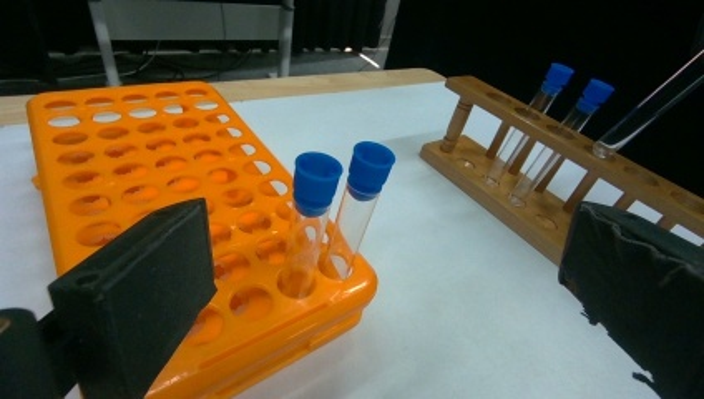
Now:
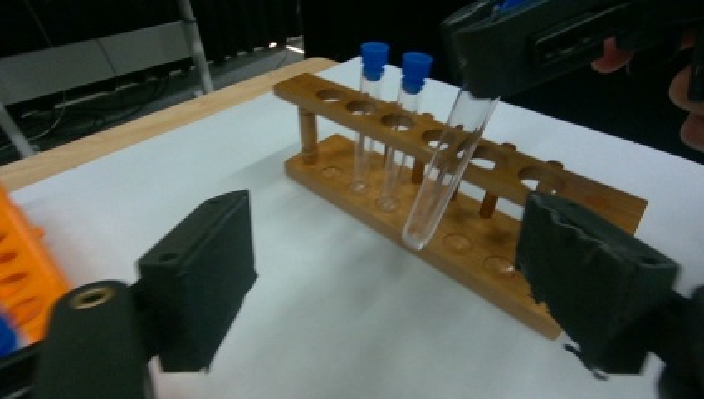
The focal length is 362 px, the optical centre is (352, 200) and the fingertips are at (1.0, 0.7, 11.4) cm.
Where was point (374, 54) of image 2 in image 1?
[562, 73]
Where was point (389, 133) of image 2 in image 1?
[557, 140]
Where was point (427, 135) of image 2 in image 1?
[585, 149]
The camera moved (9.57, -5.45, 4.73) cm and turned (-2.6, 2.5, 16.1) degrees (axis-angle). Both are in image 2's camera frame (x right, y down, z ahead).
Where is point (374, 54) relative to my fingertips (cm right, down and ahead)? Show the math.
Match in image 1: (562, 73)
Lens distortion: small
Without the rotation = (562, 73) rotated by (2.6, -2.5, -16.1) degrees = (500, 6)
Shift in x = 500 − 374 = 126 px
Pixels from centre = 500 − 352 = 148 px
Depth = (focal length × move right − pixels from centre × move ahead) / shift = (362 × 9.57 − 148 × 4.73) / 126 = (3464.34 − 700.04) / 126 = 2764.3 / 126 = 21.9 cm
Right of the camera = (x − centre x) × depth / focal length = (374 − 352) × 21.9 / 362 = 1.3 cm
Down from the camera = (y − centre y) × depth / focal length = (54 − 200) × 21.9 / 362 = -8.8 cm
From the fingertips = (right, down, depth) − fingertips = (1.3, -8.8, 21.9) − (1.0, 0.7, 11.4) = (0.3, -9.5, 10.5) cm
Would the fingertips close on that exact spot? no
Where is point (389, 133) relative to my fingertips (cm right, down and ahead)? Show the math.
Match in image 1: (557, 140)
Lens distortion: small
Without the rotation = (557, 140) rotated by (2.6, -2.5, -16.1) degrees = (513, 73)
Shift in x = 513 − 389 = 124 px
Pixels from centre = 513 − 352 = 161 px
Depth = (focal length × move right − pixels from centre × move ahead) / shift = (362 × 9.57 − 161 × 4.73) / 124 = (3464.34 − 761.53) / 124 = 2702.81 / 124 = 21.8 cm
Right of the camera = (x − centre x) × depth / focal length = (389 − 352) × 21.8 / 362 = 2.2 cm
Down from the camera = (y − centre y) × depth / focal length = (133 − 200) × 21.8 / 362 = -4.0 cm
From the fingertips = (right, down, depth) − fingertips = (2.2, -4.0, 21.8) − (1.0, 0.7, 11.4) = (1.2, -4.7, 10.4) cm
Would the fingertips close on that exact spot? no
